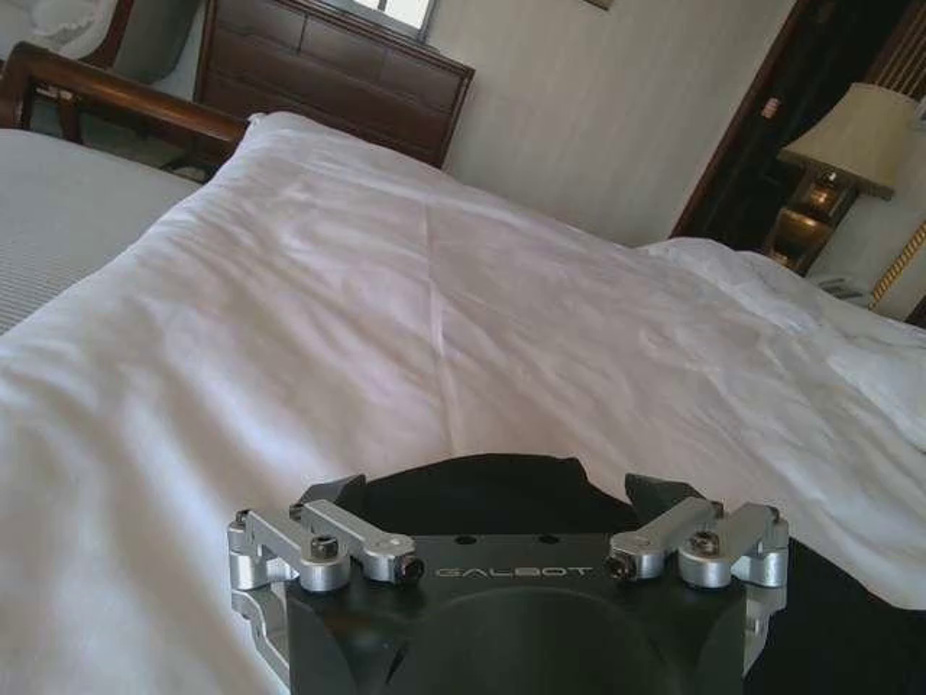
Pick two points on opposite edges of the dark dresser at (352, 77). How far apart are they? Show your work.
Physical size ≈ 112.3 cm
Edge pixels: (205, 40), (461, 105)
Apparent size = √((461 − 205)² + (105 − 40)²) = 264 px
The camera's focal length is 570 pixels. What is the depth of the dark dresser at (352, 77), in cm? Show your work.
Distance = focal length × physical size / apparent size = 570 × 112.3 / 264 = 242.5 cm
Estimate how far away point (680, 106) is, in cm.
321.0
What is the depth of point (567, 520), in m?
0.356
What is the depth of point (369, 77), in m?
2.529
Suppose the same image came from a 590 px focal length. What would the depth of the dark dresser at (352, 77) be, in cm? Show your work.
Distance = focal length × physical size / apparent size = 590 × 112.3 / 264 = 251.0 cm
